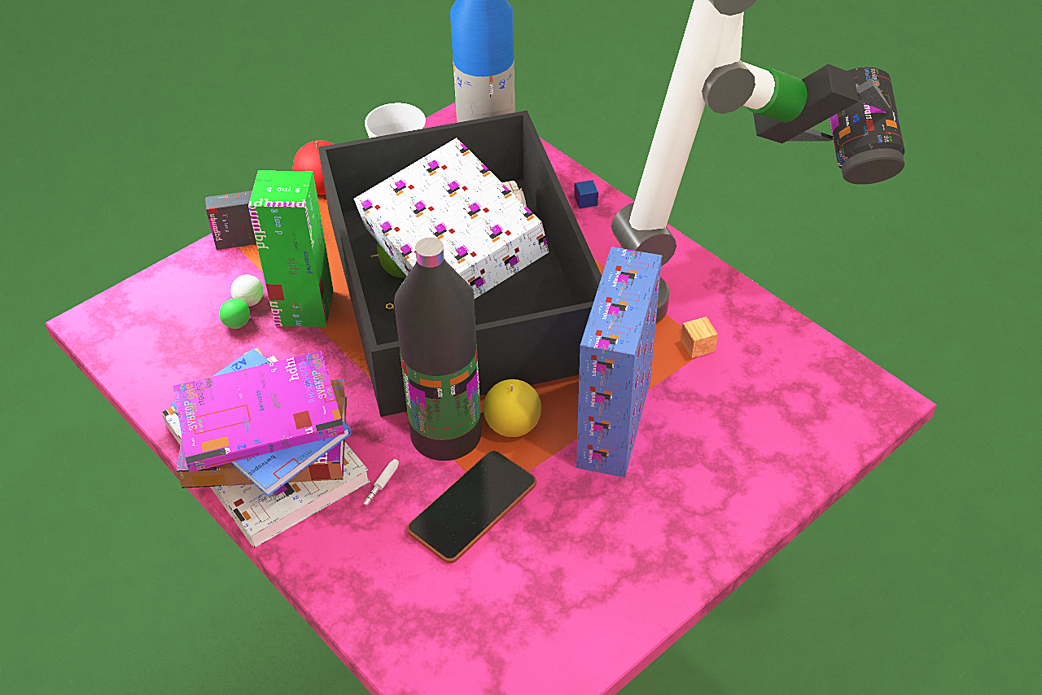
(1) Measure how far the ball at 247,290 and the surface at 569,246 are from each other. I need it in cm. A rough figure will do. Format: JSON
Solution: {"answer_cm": 43}
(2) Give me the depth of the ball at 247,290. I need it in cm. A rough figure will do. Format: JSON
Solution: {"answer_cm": 169}
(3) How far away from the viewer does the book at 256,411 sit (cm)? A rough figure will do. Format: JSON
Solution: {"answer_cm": 149}
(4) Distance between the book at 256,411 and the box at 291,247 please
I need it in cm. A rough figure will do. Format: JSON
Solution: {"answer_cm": 23}
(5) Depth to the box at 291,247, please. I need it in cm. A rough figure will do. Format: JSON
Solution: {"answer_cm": 159}
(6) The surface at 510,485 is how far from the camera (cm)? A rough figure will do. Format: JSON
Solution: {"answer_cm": 151}
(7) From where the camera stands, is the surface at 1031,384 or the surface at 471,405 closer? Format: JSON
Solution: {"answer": "surface at 471,405"}
